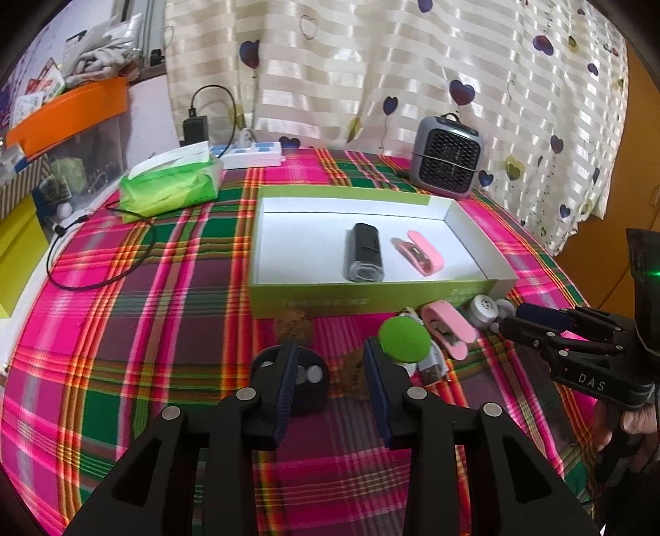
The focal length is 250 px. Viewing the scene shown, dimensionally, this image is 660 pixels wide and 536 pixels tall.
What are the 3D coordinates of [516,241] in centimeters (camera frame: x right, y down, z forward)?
(30.3, -6.3, 32.9)

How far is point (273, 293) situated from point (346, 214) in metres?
0.170

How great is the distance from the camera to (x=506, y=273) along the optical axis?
21.5 centimetres

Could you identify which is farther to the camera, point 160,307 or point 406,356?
point 160,307

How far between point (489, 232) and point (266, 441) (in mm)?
397

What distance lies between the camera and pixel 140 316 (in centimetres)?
16.0

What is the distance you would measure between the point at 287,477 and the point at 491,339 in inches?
7.48

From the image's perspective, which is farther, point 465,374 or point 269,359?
point 465,374

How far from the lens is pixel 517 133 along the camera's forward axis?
1.525 feet

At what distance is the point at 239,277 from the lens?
20.3 centimetres

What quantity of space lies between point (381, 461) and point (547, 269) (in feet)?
1.227

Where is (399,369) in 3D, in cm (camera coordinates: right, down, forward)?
(2.7, 3.5, 9.3)

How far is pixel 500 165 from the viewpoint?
1.705 feet

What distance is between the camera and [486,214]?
38.1cm

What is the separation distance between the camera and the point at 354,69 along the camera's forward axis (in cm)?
36.9

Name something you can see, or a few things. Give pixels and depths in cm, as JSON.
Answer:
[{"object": "green-capped knob", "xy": [403, 339], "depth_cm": 14.4}, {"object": "green box", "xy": [371, 303], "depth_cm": 18.1}, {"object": "black flashlight", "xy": [363, 257], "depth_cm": 20.8}, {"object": "dark round case", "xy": [307, 381], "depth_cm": 13.5}, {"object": "pink clip", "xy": [420, 252], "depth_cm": 23.5}]

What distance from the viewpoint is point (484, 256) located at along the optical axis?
0.815 feet

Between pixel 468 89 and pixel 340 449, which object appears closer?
pixel 340 449
